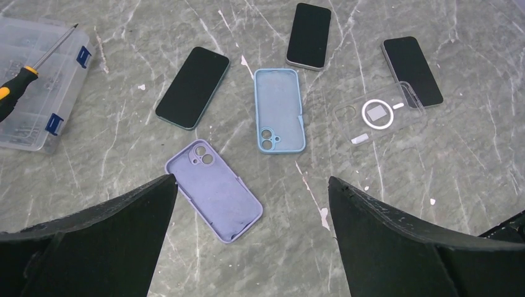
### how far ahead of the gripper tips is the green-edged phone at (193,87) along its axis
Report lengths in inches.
~10.9 inches

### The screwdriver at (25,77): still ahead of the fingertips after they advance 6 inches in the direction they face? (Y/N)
Y

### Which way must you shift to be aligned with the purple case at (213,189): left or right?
left

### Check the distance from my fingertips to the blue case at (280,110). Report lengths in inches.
~12.2 inches

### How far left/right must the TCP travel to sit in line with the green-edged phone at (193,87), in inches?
4.3 inches left

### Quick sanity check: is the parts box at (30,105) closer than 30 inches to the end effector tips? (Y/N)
Y

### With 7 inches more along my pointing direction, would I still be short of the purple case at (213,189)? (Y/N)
N

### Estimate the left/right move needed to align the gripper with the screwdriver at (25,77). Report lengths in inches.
12.8 inches left

